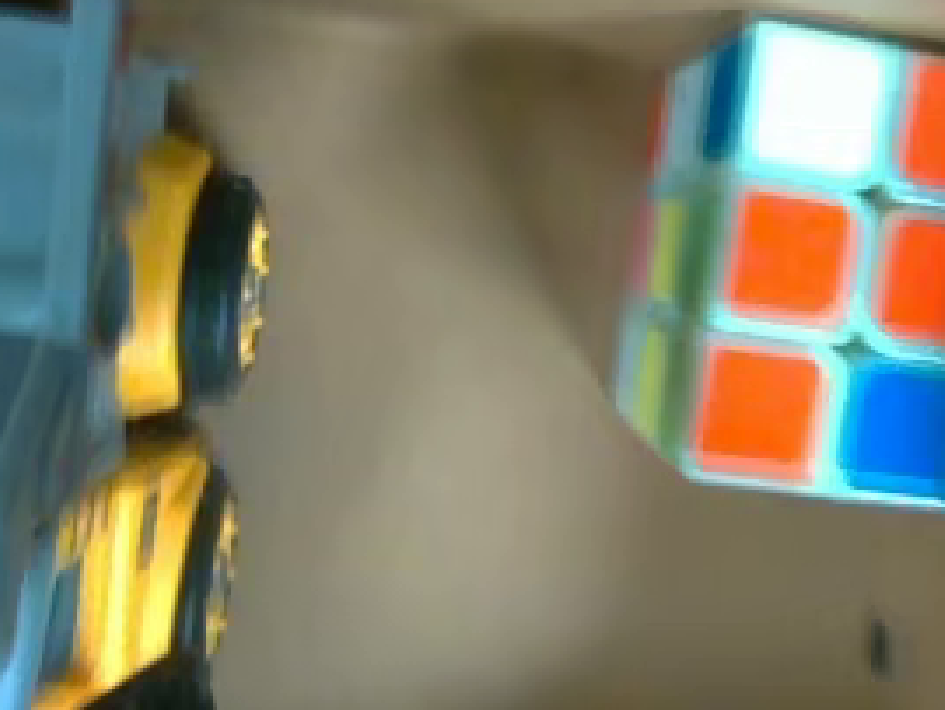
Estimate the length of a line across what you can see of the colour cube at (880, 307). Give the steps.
Actual span ~ 5.7 cm
Endpoints: (847, 498), (925, 50)
Span in pixels = sqrt((925 - 847)**2 + (498 - 50)**2) = 455 px
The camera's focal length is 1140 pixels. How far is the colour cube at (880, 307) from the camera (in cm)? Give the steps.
Distance from the camera = focal length * actual span / span in pixels = 1140 * 5.7 / 455 = 14.3 cm
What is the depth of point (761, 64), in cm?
13.6
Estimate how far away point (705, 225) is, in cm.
14.4
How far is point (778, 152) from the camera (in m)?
0.137
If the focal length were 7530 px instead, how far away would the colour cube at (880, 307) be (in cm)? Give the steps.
Distance from the camera = focal length * actual span / span in pixels = 7530 * 5.7 / 455 = 94.3 cm
